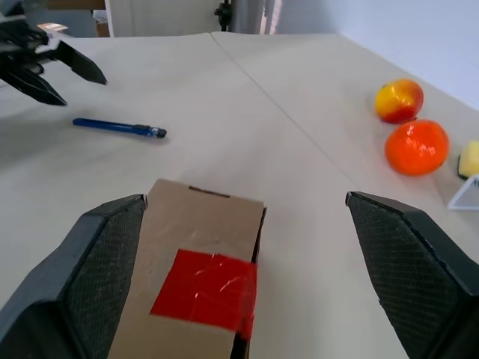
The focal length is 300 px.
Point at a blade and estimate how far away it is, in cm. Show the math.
Location: (80, 63)
Edges: (76, 72), (86, 57)
Apparent size = √((86 − 76)² + (72 − 57)²) = 18 px
Physical size ≈ 2.4 cm
Depth = focal length × physical size / apparent size = 300 × 2.4 / 18 = 40.0 cm
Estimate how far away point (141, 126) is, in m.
0.363
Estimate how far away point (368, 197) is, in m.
0.091
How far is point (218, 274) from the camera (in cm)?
17.8
